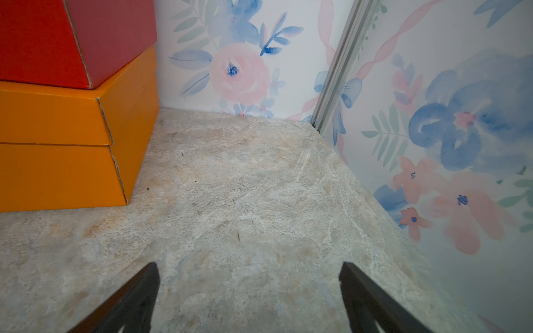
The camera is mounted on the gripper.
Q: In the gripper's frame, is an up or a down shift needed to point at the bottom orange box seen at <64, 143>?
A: up
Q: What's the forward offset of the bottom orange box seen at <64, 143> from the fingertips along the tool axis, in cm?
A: 8.3 cm
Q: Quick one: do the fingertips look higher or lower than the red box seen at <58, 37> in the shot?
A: lower
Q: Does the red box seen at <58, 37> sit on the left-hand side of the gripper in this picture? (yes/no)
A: yes
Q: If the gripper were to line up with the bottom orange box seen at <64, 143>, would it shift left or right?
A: left
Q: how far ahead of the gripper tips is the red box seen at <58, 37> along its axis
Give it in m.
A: 0.083 m
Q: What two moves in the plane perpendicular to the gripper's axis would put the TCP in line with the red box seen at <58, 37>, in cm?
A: left 13.1 cm and up 10.5 cm
